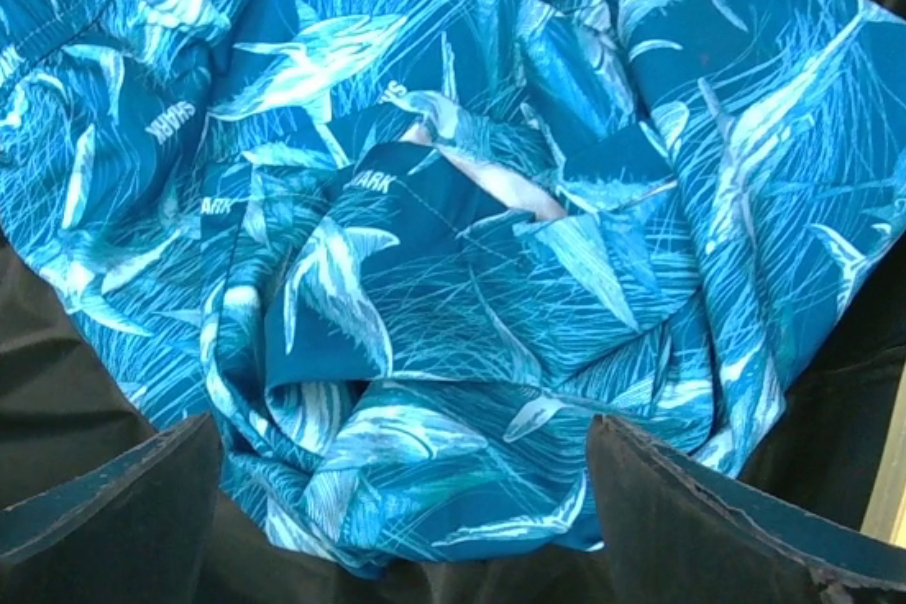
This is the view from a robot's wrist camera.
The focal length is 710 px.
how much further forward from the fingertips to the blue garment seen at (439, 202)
About 5.3 inches.
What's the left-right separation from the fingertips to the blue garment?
Right: 0.5 inches.
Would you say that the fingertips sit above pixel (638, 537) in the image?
Yes.
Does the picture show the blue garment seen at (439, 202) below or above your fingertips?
Above.
